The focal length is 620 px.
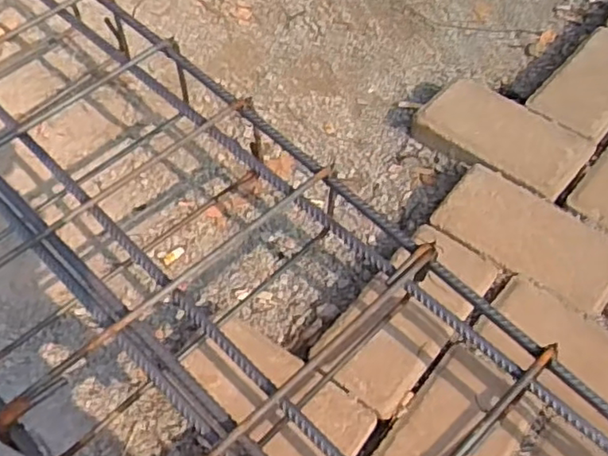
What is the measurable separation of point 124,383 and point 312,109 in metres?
0.442

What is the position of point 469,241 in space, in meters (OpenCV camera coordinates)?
(0.189, 0.016, 0.702)

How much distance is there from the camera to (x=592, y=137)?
76.0cm

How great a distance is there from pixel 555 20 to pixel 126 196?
2.304 ft

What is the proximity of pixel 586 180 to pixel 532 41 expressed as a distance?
0.992 feet

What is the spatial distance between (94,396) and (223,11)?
25.19 inches

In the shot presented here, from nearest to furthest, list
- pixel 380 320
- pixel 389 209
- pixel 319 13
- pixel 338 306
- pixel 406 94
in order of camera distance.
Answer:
pixel 380 320
pixel 338 306
pixel 389 209
pixel 406 94
pixel 319 13

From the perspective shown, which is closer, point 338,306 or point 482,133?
point 338,306

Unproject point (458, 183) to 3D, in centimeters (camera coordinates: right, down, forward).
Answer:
(18.7, -5.4, 74.2)

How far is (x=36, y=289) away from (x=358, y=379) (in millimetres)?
404

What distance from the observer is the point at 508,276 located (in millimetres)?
676

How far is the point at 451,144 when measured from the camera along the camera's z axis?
80.8 centimetres

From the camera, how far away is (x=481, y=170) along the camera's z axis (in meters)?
0.734

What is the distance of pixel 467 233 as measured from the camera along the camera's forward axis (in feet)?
2.314

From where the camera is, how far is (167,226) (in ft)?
2.588

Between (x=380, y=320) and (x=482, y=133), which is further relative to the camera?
(x=482, y=133)

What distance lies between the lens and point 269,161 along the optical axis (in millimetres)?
834

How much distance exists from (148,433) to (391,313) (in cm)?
28.1

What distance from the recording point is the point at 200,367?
639 millimetres

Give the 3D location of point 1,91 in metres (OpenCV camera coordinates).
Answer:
(-0.441, -0.200, 0.934)

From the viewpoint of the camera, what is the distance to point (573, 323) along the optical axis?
0.641 meters

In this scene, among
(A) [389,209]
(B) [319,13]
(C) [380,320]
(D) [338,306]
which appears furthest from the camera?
(B) [319,13]

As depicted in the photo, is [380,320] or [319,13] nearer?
[380,320]
